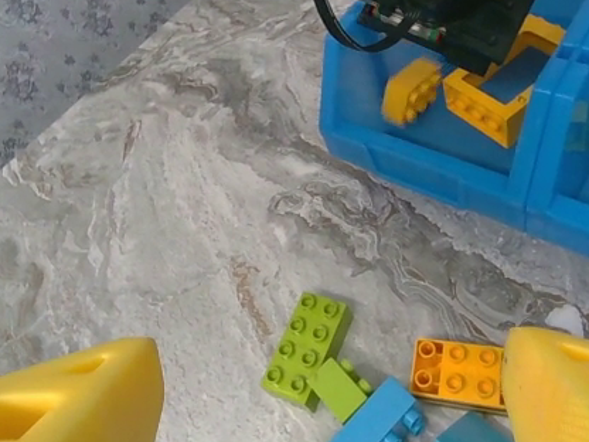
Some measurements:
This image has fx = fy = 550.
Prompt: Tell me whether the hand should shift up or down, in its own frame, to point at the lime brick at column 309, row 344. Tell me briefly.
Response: Move down.

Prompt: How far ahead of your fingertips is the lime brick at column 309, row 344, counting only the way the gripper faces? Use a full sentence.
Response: Counting only the direction the gripper points, the lime brick at column 309, row 344 is ahead of the jaw tips by 7.1 in.

